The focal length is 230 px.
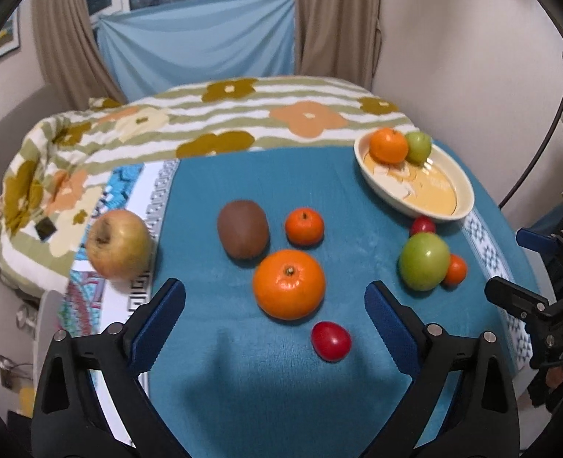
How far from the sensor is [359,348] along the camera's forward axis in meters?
0.166

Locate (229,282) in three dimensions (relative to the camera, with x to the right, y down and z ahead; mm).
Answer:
(-48, 50, 203)

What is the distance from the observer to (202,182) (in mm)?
285

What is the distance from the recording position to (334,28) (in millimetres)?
924

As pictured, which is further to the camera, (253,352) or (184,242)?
(184,242)

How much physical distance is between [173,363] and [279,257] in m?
0.132

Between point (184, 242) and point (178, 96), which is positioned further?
point (178, 96)

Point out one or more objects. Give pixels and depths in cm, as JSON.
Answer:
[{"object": "red plum", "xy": [331, 340], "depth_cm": 15.0}, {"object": "yellowish apple", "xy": [118, 243], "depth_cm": 15.8}, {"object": "kiwi", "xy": [242, 228], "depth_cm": 20.0}, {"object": "small mandarin", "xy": [304, 227], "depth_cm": 21.1}, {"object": "teal cloth", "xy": [277, 397], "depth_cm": 14.2}]

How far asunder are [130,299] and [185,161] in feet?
0.725

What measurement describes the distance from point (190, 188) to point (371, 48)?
144.2 centimetres

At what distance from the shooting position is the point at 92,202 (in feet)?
1.680

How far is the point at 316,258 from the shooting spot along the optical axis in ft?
0.724

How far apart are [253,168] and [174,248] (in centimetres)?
15.4

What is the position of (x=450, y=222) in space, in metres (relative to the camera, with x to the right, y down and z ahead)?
(0.238, -0.006, 0.252)

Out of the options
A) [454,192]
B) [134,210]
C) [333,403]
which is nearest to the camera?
[333,403]

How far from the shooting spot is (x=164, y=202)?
10.25 inches

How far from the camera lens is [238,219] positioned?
0.203 m

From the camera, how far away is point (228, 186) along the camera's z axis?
28.0 centimetres
